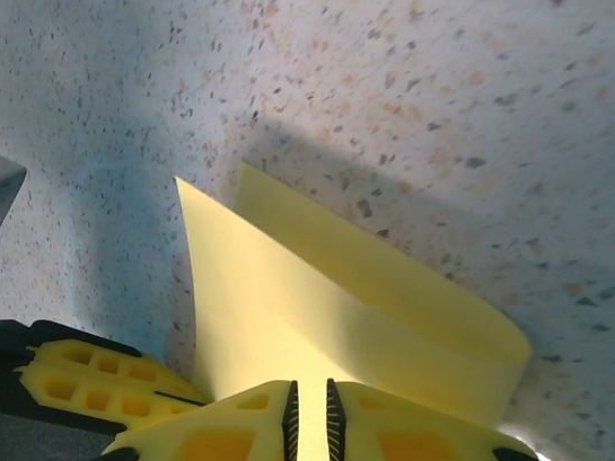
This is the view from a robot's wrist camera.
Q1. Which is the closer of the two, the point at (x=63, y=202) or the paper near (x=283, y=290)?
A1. In this photo, of the point at (x=63, y=202) and the paper near (x=283, y=290), the one closer to the camera is the paper near (x=283, y=290).

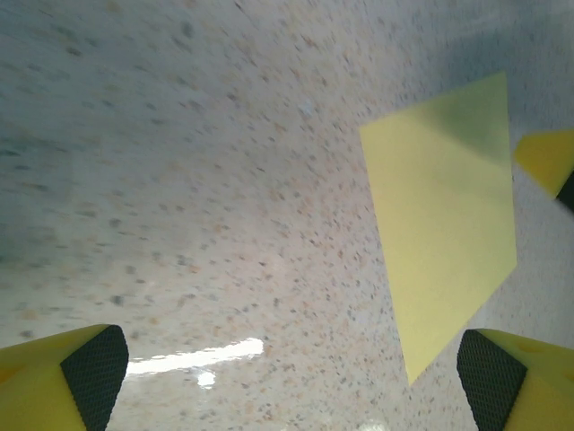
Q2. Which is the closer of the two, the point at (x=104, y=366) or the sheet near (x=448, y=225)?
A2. In this photo, of the point at (x=104, y=366) and the sheet near (x=448, y=225), the one closer to the camera is the point at (x=104, y=366).

